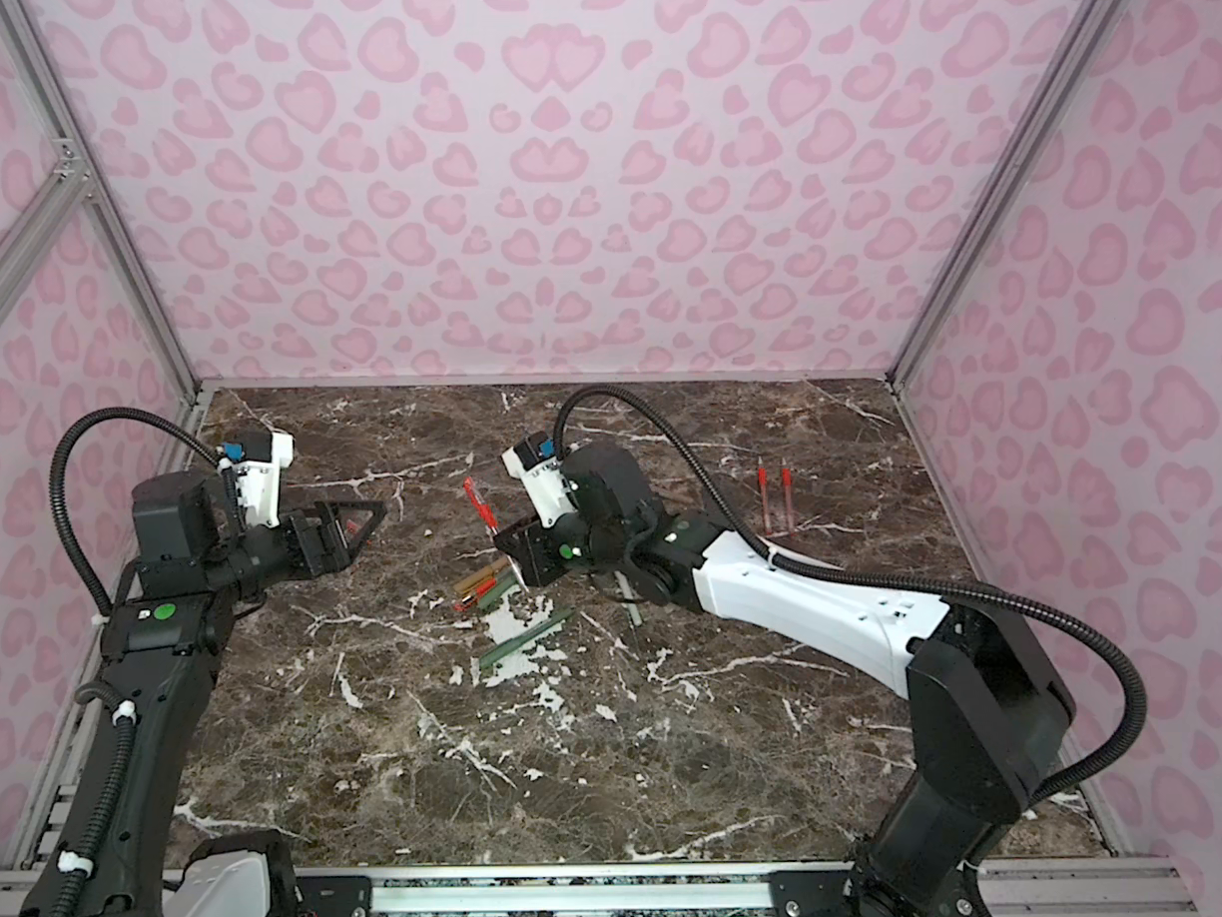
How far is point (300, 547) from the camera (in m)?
0.674
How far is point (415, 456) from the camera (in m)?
1.140
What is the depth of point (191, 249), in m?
1.080
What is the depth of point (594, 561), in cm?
71.7
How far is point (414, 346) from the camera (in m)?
1.227
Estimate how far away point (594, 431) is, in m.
1.164
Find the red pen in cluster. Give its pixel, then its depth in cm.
(466, 601), 97.2 cm
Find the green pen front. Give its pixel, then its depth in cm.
(563, 615), 96.0 cm
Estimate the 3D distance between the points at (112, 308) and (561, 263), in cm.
64.8
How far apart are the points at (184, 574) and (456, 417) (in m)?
0.634
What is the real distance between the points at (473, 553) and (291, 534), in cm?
38.6
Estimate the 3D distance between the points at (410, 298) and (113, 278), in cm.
42.2
